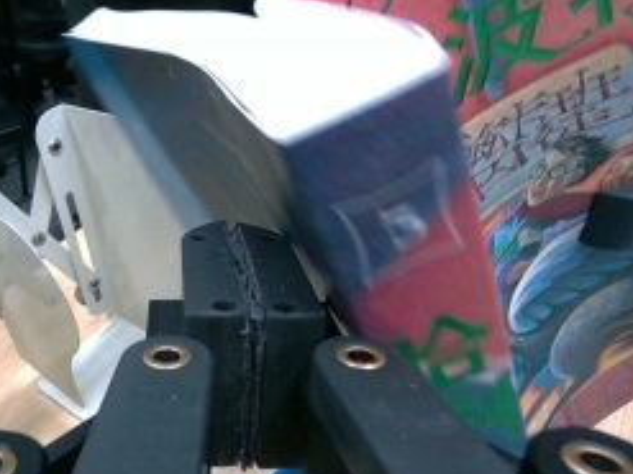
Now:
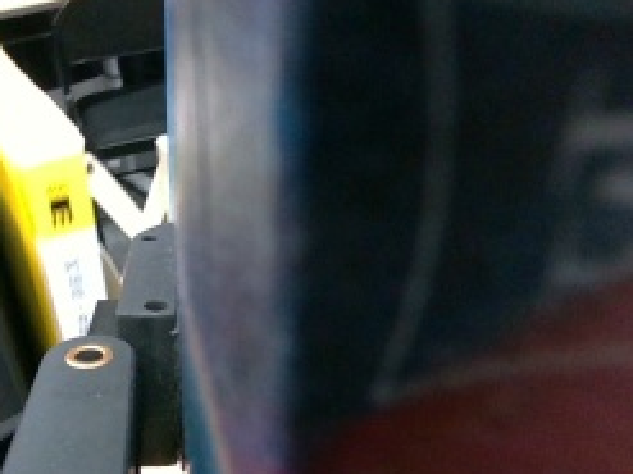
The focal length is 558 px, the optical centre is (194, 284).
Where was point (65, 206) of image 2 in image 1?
out of view
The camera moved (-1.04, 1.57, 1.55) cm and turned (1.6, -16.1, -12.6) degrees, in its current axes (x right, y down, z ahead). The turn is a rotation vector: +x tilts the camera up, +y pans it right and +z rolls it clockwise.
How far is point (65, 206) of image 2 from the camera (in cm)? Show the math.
In image 1: out of view, so can't triangulate
Depth ≈ 13.1 cm
